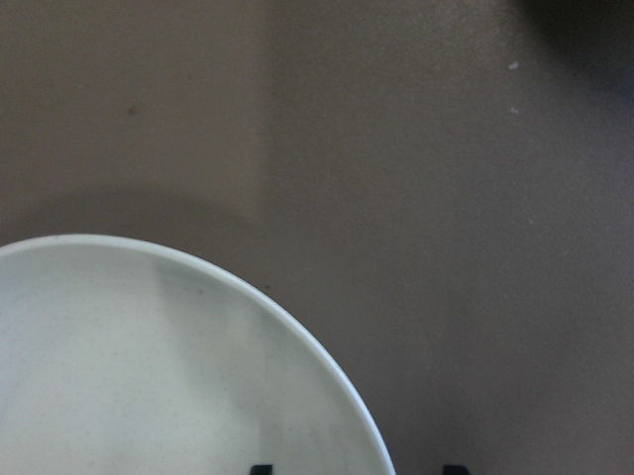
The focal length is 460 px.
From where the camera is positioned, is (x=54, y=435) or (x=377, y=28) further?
(x=54, y=435)

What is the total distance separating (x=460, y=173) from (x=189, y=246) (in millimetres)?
99

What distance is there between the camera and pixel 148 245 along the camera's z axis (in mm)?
145

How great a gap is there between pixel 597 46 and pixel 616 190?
0.151 ft

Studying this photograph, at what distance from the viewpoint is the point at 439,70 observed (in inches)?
5.96

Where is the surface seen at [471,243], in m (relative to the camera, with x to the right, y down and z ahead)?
(0.051, 0.003, 0.154)

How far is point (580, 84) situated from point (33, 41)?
0.19 metres

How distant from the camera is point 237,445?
0.17m

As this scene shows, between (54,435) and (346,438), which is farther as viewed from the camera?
(54,435)

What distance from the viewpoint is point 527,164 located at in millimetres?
150

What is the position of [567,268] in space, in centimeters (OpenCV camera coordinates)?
(8.2, 1.1, 15.0)

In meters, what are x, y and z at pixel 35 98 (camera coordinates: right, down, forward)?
(-0.107, -0.052, 0.173)

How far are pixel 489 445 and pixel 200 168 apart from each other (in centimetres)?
14.1

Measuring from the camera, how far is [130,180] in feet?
0.56

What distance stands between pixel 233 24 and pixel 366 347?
0.403 feet

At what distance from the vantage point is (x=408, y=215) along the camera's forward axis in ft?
0.51

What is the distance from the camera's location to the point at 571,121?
14.7 cm

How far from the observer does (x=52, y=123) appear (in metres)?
0.17

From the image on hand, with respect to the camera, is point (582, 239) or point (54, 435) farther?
point (54, 435)

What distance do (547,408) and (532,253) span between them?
53 mm

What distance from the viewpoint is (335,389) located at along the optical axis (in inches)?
5.76
